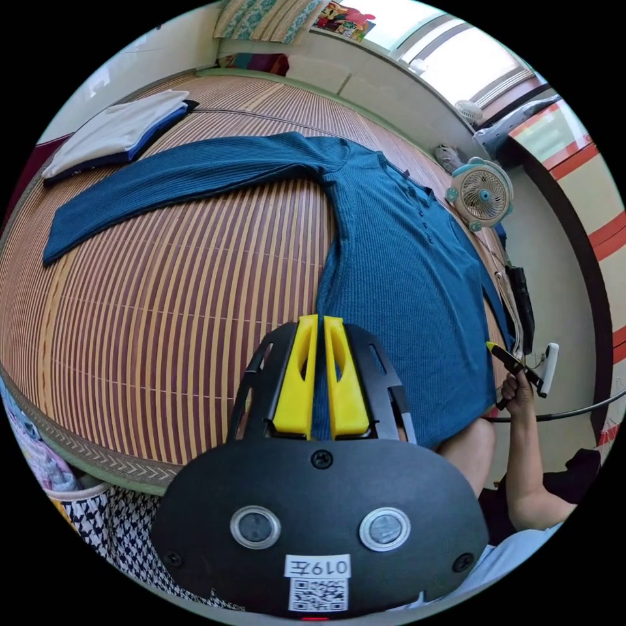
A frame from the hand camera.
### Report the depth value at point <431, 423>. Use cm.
25.0 centimeters

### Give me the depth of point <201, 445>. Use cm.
13.2 centimeters

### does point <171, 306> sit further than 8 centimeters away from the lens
yes

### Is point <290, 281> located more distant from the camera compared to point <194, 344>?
yes

